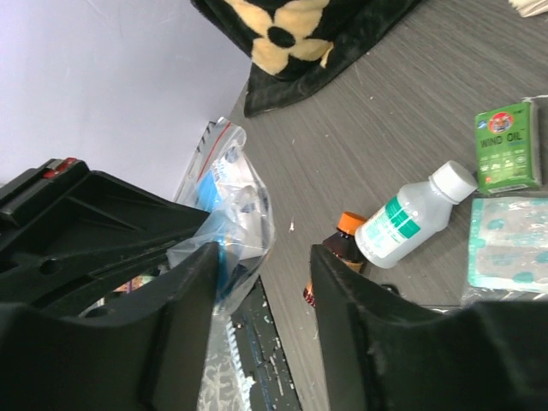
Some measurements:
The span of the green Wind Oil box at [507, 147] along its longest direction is 5.9 cm.
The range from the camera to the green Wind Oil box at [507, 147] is 22.9 cm.
